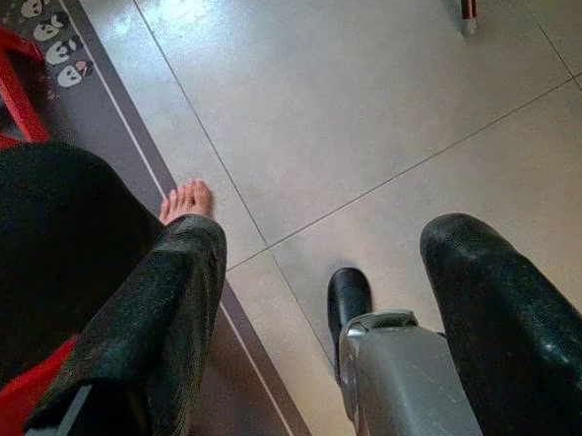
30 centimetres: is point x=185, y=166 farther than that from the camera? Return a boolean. True
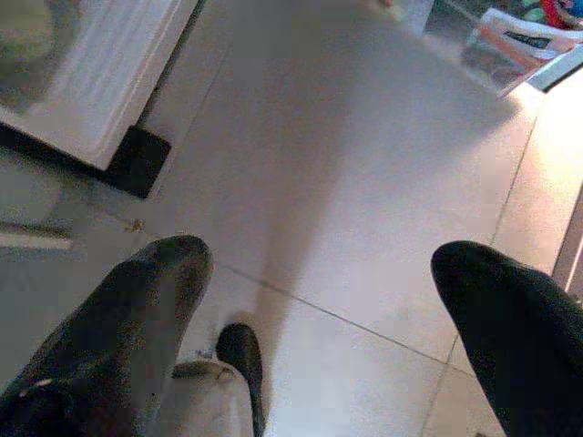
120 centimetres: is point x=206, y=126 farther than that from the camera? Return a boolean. False
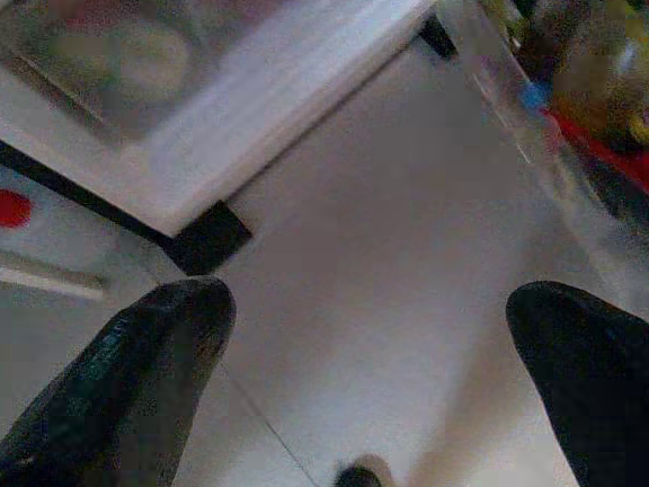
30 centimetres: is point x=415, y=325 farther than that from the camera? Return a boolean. True
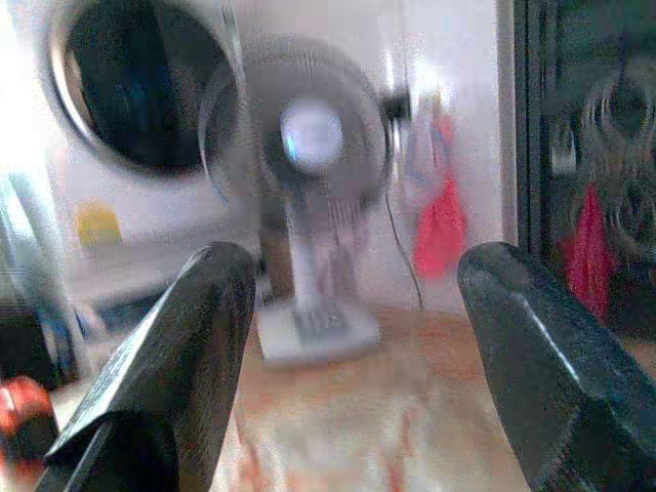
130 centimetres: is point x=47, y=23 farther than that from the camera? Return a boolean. False
